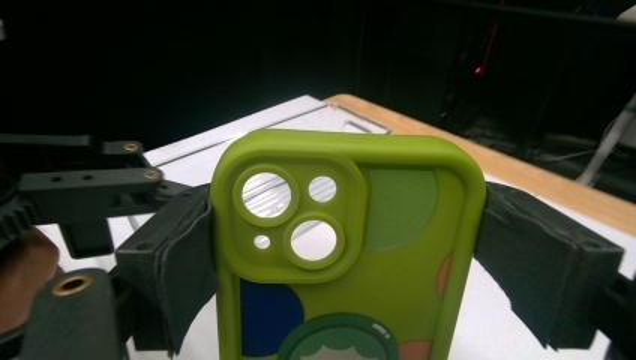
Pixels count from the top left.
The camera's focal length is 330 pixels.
What distance separates the surface at column 206, row 45 from the surface at column 204, row 170? Give it in feet. Tell me briefly.
=> Roughly 2.1ft in a straight line.
How much distance separates the camera from the surface at column 206, row 45? Give it in feet. Answer in a sentence.
=> The depth is 2.9ft.
Let me know the depth of the surface at column 303, row 89. Give it in feet. Answer in a sentence.
=> The surface at column 303, row 89 sits about 4.1ft away.
